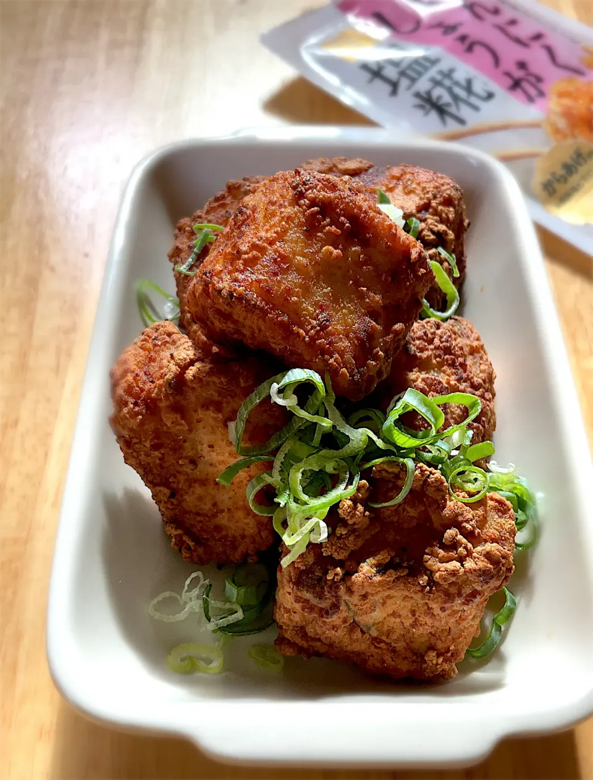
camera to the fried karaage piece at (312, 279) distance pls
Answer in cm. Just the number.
23.3

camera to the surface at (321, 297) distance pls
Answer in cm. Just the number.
23.3

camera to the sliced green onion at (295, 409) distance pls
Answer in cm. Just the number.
23.1

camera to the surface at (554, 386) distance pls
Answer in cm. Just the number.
26.2

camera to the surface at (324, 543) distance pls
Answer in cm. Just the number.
22.9

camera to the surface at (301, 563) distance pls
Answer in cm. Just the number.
22.9

